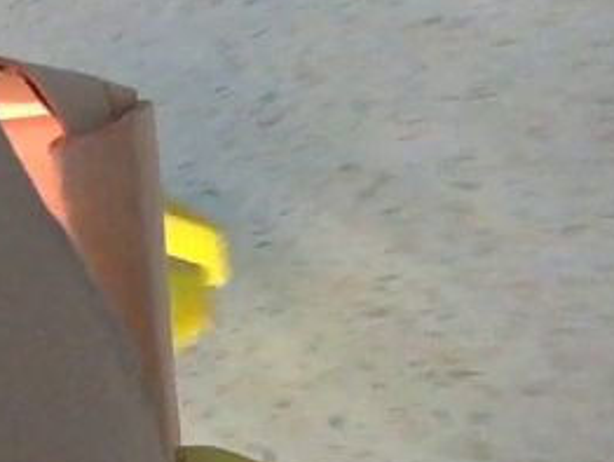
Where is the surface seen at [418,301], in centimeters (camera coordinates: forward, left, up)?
(27.6, -3.1, -2.0)

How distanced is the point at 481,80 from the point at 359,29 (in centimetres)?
4.8

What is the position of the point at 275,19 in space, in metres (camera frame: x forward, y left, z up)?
(0.323, 0.011, 0.075)

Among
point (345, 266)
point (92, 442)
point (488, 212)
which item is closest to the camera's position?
point (92, 442)

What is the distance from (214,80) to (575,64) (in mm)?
129

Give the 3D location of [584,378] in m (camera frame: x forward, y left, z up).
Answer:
(0.248, -0.068, -0.036)

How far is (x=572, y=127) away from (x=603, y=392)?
0.069 m

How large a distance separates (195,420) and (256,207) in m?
0.075

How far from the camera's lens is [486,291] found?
26.6cm

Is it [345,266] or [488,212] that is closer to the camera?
[488,212]

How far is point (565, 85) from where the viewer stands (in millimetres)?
263

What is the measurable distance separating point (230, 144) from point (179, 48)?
51 mm

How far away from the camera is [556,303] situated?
25.5 centimetres

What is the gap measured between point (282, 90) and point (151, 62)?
0.222 feet

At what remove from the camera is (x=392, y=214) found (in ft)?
0.936

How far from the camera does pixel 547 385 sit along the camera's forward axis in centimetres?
25.3

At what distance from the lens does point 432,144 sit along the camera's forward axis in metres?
0.282

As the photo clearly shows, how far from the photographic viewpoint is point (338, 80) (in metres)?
0.304

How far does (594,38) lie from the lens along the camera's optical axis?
26.0 centimetres

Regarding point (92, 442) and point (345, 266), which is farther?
point (345, 266)

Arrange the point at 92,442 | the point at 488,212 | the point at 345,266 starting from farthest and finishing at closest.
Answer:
the point at 345,266 → the point at 488,212 → the point at 92,442

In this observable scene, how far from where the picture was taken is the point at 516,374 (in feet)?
0.846
